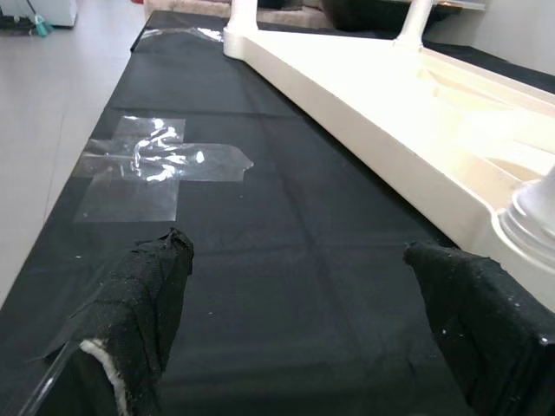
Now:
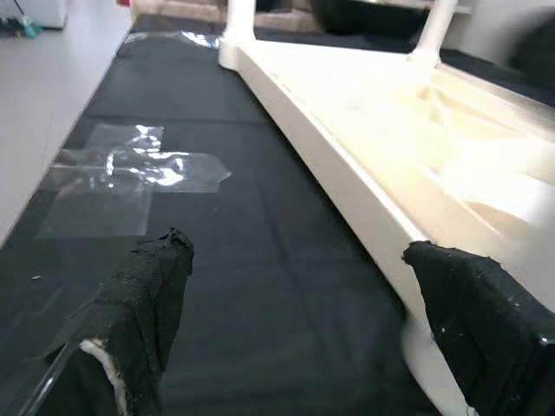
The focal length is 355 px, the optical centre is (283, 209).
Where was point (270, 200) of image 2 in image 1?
[293, 188]
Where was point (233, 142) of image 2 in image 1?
[254, 133]
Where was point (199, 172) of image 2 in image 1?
[223, 161]
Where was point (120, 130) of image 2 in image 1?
[145, 121]
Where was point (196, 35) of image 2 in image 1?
[211, 30]
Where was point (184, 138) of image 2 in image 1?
[205, 129]
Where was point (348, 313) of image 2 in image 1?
[374, 294]
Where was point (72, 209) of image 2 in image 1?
[105, 195]
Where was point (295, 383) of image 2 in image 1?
[327, 357]
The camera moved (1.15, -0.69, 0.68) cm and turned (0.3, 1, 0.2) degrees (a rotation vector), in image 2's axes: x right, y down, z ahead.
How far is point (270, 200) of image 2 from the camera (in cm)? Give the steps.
Match in image 1: (293, 188)
Lens distortion: small
Corrected for the turn = (293, 188) rotated by (-0.3, -1, -0.2) degrees = (287, 190)
Disparity in x = 287 − 270 = 17 px
Pixels from centre = 287 − 283 = 4 px
Depth = (focal length × move right − pixels from centre × move ahead) / disparity = (355 × 1.15 − 4 × 0.68) / 17 = (408.25 − 2.72) / 17 = 405.53 / 17 = 23.9 cm
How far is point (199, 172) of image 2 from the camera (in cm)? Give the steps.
Match in image 1: (223, 161)
Lens distortion: small
Corrected for the turn = (223, 161) rotated by (-0.3, -1, -0.2) degrees = (216, 163)
Disparity in x = 216 − 199 = 17 px
Pixels from centre = 216 − 283 = -67 px
Depth = (focal length × move right − pixels from centre × move ahead) / disparity = (355 × 1.15 − (-67) × 0.68) / 17 = (408.25 − (-45.56)) / 17 = 453.81 / 17 = 26.7 cm
